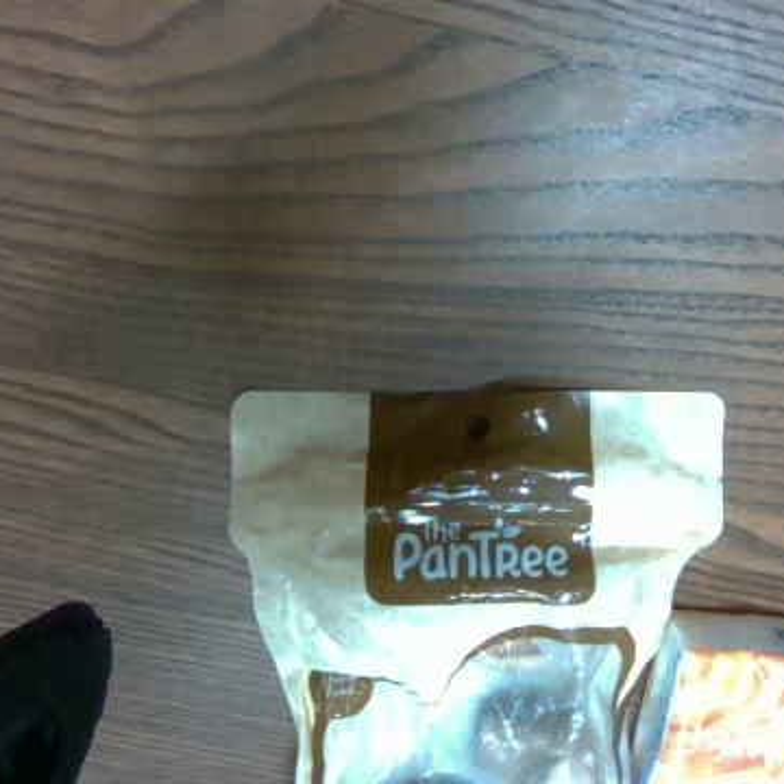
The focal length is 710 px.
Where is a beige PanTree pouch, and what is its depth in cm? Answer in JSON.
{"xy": [471, 525], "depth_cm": 21.2}
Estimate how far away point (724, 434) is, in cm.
22.8
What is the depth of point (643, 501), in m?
0.217
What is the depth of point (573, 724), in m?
0.237
